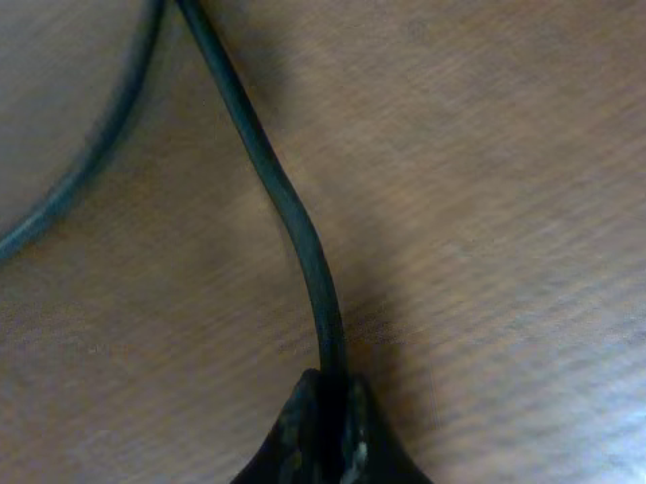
From point (384,386), how far is point (57,305)? Answer in mm.
91 mm
How far does point (276,226) sit from point (335,123)? Answer in mm.
29 mm
How far from the camera would you say point (276,226) is? Answer in mm.
108 mm
Estimate the real-world distance between point (622,262) and point (241,175). Answer in mm.
89 mm
Which of point (57,305) and point (384,386) is at the greater distance from the camera?
point (57,305)
Determine whether point (622,262) or point (241,175) is closer to the camera.
point (622,262)
Compute the depth of point (172,440) in camera coordinates. Answer in mm.
111 mm
How far into the scene is point (335,123), counting from the camera? Answer in mm.
106 mm
